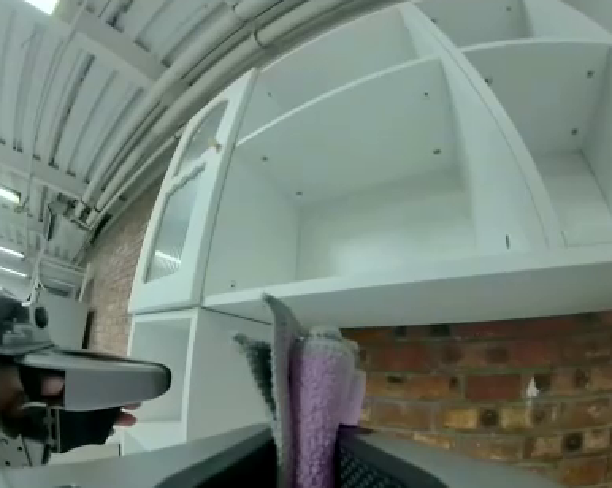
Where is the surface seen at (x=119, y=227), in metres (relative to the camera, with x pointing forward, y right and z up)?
(2.127, -1.886, 0.259)

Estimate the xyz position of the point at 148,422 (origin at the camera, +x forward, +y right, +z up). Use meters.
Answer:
(0.388, -0.374, -0.391)

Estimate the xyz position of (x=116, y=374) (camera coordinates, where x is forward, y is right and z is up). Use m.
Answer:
(0.116, -0.127, -0.079)

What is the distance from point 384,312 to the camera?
310 mm

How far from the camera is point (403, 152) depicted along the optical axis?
46.3 centimetres

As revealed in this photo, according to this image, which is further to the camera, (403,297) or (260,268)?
(260,268)

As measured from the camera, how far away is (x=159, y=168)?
1866 mm

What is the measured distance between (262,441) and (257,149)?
0.497 metres

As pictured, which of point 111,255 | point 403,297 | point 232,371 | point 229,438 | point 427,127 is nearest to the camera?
point 229,438

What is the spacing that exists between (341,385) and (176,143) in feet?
6.398

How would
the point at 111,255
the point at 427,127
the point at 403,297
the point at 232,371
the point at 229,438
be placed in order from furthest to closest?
the point at 111,255
the point at 427,127
the point at 232,371
the point at 403,297
the point at 229,438

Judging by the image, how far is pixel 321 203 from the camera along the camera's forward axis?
622 mm

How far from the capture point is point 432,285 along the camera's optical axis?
0.641 feet

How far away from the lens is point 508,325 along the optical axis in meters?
0.357

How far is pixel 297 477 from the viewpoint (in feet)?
0.210

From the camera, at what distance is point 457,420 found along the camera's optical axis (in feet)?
1.058

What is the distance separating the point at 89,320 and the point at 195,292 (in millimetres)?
2553

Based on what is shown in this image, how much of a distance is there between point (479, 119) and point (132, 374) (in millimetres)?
426

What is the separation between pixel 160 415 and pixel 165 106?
5.889ft

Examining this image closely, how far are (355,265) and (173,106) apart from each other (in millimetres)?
1541

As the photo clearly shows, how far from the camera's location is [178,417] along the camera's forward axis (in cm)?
45.0

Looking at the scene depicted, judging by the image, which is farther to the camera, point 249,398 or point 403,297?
point 249,398

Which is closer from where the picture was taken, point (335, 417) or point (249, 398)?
point (335, 417)
